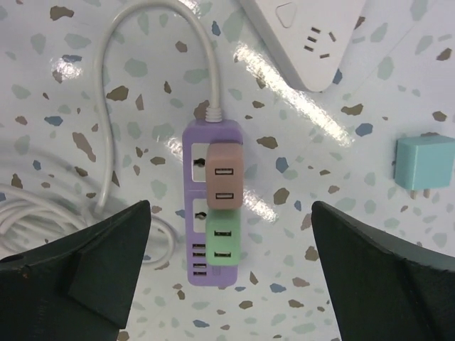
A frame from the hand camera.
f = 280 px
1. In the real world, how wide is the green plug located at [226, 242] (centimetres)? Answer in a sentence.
To fit around the green plug located at [226, 242], the fingers should spread 2.5 centimetres.
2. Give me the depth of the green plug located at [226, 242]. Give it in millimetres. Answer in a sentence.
Relative to the camera, the green plug located at [226, 242] sits at a depth of 206 millimetres.
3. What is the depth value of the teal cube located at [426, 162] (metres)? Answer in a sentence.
The teal cube located at [426, 162] lies at roughly 0.238 metres from the camera.
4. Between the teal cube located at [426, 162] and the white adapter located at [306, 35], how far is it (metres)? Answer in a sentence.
The distance separating the white adapter located at [306, 35] and the teal cube located at [426, 162] is roughly 0.150 metres.
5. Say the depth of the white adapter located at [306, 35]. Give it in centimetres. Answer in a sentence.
The z-distance from the camera to the white adapter located at [306, 35] is 19.7 centimetres.
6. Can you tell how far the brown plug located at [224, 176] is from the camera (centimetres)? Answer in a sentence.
The brown plug located at [224, 176] sits 19.0 centimetres from the camera.
